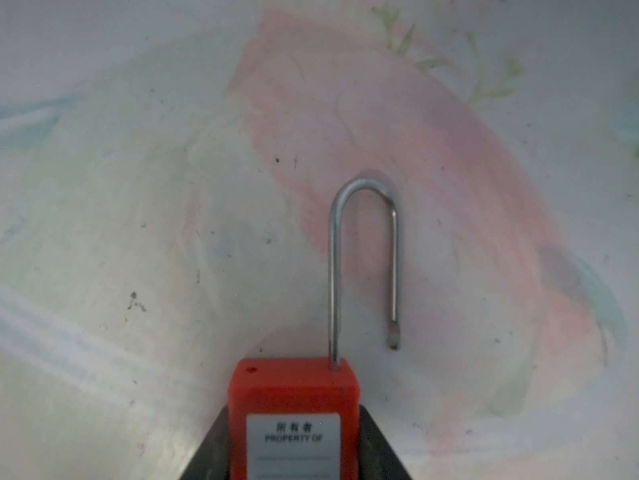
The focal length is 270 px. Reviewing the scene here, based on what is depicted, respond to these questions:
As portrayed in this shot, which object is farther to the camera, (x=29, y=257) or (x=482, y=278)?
(x=482, y=278)

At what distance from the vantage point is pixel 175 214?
3.50 inches

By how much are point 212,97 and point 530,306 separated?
0.458ft

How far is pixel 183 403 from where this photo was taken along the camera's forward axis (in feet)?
0.285

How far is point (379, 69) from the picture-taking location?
0.104 metres

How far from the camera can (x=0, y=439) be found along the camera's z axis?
0.076 metres

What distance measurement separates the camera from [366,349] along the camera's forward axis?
0.100 meters

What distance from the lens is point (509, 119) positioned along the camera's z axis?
4.42 inches

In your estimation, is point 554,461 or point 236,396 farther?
point 554,461

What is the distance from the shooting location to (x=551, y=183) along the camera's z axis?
0.115m

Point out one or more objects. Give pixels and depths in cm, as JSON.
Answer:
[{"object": "red padlock", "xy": [294, 395], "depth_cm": 7.3}]

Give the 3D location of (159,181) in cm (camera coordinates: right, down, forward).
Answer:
(-5.5, -1.8, 8.8)

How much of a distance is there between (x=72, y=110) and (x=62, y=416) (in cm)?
9.7

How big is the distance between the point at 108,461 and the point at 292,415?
0.073 meters

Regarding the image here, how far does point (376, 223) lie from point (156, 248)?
7.8 centimetres

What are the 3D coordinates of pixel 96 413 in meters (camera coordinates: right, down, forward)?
(-0.078, 0.056, 0.082)

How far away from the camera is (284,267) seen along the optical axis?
95 millimetres

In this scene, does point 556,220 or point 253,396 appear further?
point 556,220
